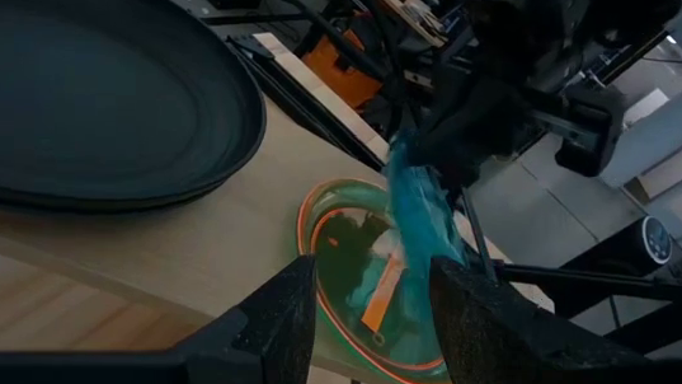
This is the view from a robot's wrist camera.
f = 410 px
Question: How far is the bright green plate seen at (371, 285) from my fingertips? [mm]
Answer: About 156 mm

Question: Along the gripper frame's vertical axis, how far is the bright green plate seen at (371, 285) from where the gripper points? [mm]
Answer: Down 81 mm

